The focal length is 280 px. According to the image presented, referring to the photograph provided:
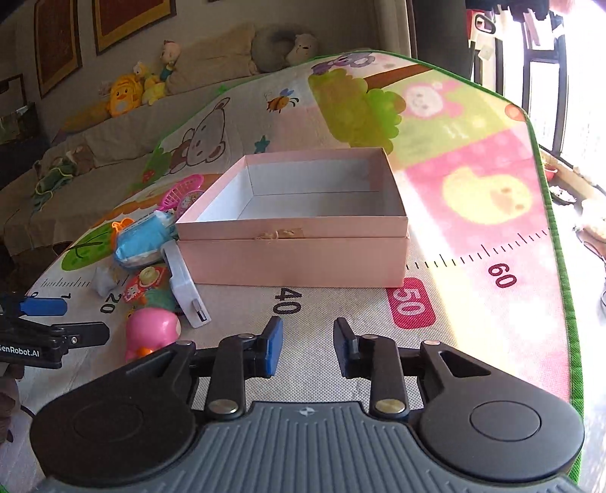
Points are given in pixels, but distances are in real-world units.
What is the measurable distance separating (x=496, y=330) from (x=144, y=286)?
309 millimetres

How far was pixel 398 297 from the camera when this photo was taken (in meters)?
0.225

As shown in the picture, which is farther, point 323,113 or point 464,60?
point 464,60

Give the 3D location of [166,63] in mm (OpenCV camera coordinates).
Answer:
(-756, -1030, 1122)

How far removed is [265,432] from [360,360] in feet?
0.170

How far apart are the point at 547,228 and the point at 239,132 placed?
635 millimetres

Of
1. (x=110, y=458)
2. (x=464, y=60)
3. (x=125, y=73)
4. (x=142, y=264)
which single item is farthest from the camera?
(x=125, y=73)

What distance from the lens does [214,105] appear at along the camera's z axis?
71.0 cm

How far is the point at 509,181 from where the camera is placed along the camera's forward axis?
0.291 m

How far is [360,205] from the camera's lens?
350 mm

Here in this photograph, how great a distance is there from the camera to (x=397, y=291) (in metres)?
0.231

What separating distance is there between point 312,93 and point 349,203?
12.14 inches

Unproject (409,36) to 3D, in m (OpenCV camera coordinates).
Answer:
(0.308, -0.653, 0.616)

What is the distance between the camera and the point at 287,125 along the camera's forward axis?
531mm

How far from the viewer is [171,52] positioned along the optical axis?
1.083 metres

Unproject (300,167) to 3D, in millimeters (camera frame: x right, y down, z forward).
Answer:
(-9, -121, 374)

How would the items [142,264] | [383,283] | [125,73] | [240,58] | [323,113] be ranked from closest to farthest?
1. [383,283]
2. [142,264]
3. [323,113]
4. [240,58]
5. [125,73]

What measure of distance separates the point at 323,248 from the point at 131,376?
0.554 feet

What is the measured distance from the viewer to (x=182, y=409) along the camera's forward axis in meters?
0.052

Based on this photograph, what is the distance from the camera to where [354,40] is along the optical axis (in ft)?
3.340

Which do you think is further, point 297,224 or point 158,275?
point 158,275

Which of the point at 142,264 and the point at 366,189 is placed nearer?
the point at 142,264

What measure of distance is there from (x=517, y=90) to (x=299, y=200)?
3.429m
